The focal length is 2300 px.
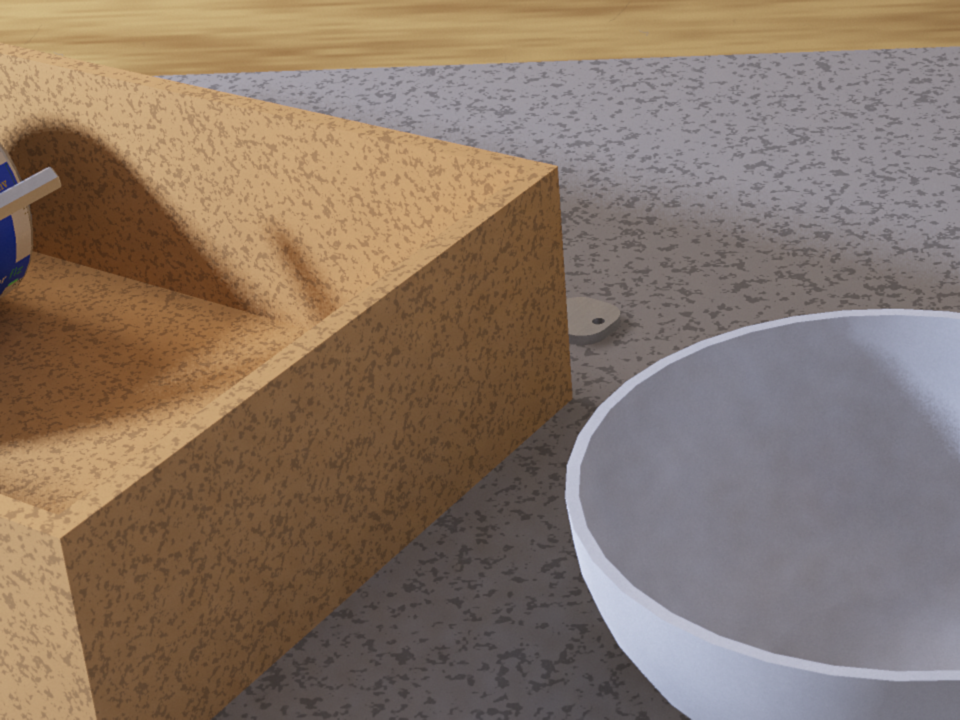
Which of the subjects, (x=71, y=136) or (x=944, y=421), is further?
(x=71, y=136)

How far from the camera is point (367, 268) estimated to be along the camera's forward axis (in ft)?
2.241

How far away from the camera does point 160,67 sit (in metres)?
1.151

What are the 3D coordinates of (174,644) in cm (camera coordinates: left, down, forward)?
(7.1, 6.6, 53.6)

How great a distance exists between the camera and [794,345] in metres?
0.579

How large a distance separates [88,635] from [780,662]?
15.4 centimetres

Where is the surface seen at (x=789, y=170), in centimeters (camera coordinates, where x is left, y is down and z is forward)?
(-10.6, -6.5, 78.7)

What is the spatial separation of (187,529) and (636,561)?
0.107m

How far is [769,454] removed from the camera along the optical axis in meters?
0.583

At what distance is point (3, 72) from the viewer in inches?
28.97

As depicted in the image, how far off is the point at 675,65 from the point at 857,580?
340 millimetres

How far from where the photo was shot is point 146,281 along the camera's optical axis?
744 millimetres

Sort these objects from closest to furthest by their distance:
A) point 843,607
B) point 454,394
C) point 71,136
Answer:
point 843,607
point 454,394
point 71,136

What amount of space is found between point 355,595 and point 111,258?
0.201 meters

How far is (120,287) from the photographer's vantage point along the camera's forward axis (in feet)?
2.439

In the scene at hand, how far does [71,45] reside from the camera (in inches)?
45.24

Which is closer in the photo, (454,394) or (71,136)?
(454,394)

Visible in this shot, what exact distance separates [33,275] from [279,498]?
0.229 meters

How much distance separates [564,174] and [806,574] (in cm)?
25.6

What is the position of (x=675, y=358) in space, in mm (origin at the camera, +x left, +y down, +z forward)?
(-48, 0, 566)

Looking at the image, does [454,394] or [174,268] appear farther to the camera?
[174,268]

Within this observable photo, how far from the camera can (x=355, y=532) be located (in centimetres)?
58.9

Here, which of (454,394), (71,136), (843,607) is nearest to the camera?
(843,607)
